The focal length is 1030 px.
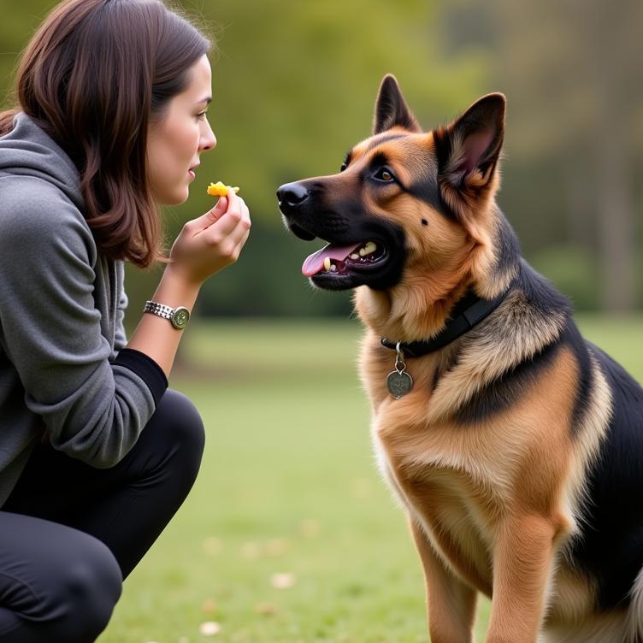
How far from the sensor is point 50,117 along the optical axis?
299cm

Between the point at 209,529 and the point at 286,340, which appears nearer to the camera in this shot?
the point at 209,529

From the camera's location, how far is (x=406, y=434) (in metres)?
3.45

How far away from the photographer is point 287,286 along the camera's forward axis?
135 ft

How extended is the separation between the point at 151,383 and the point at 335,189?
41.7 inches

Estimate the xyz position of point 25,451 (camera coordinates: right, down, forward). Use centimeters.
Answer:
(-86, 38, 299)

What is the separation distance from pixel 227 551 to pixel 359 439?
222 inches

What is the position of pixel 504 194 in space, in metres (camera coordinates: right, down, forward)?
(8.39, -5.81, 47.14)

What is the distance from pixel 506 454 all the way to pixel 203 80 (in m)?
1.52

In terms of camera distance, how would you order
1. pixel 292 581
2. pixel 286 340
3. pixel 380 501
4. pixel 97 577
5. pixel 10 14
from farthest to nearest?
pixel 286 340, pixel 10 14, pixel 380 501, pixel 292 581, pixel 97 577

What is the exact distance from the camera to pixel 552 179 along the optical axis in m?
47.9

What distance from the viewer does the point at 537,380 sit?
341cm

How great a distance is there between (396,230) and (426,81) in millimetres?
19314

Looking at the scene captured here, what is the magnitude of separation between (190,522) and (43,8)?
1281 centimetres

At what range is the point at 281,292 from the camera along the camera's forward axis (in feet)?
136

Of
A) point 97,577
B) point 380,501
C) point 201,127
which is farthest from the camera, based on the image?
point 380,501

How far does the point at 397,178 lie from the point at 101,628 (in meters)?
1.82

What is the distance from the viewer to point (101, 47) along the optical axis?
2.98 m

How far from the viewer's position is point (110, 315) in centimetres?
330

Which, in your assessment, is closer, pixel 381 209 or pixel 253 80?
pixel 381 209

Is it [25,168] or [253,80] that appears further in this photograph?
[253,80]

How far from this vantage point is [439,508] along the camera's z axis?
349 cm

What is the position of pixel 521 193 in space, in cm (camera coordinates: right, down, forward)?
(930, -595, 4795)
